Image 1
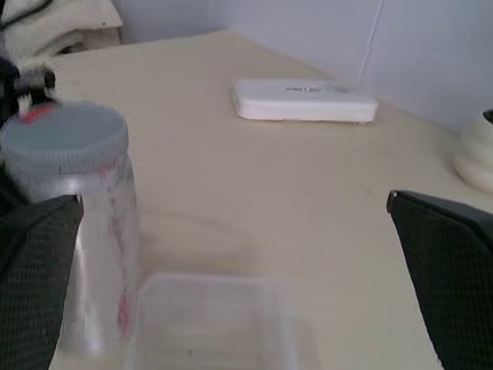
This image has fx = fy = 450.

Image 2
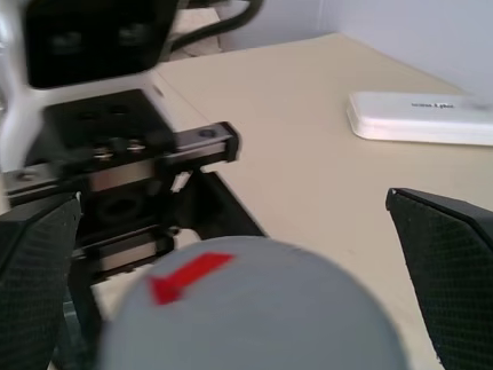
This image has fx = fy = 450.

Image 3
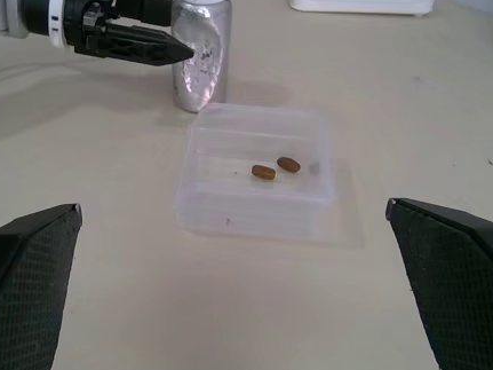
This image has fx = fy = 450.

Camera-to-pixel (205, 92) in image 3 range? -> Roughly 41 centimeters.
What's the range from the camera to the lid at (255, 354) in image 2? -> Roughly 8 centimeters.
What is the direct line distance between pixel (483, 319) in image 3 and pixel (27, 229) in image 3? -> Roughly 8 centimeters.
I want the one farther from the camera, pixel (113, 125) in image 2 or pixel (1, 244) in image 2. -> Pixel (113, 125) in image 2.
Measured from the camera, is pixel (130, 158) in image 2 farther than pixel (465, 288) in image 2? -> Yes.
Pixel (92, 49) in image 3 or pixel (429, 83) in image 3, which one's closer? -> Pixel (92, 49) in image 3.
